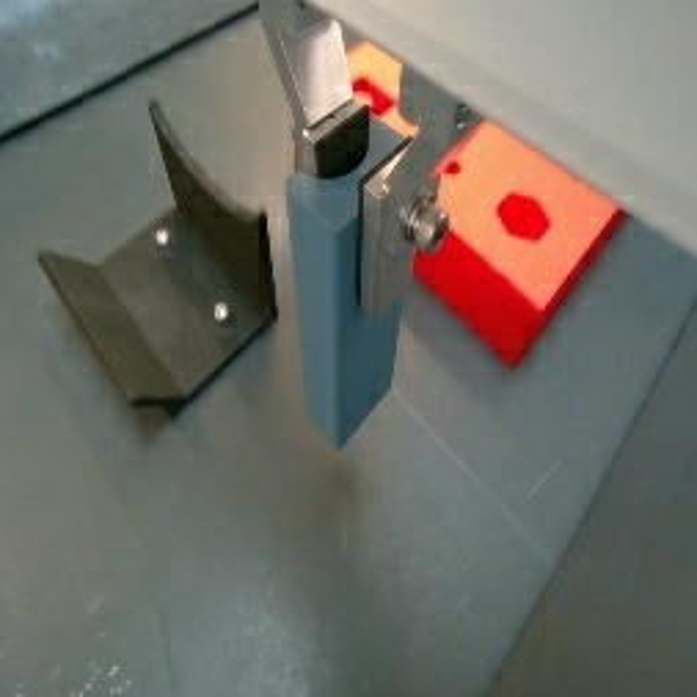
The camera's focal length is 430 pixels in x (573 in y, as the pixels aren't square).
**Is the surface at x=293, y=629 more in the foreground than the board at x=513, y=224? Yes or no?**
Yes.

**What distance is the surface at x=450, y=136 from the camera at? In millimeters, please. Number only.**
105

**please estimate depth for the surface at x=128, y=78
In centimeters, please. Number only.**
43.3

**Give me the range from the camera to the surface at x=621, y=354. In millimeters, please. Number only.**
305

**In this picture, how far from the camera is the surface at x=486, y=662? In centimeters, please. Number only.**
21.9

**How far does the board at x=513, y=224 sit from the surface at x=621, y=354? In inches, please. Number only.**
4.0

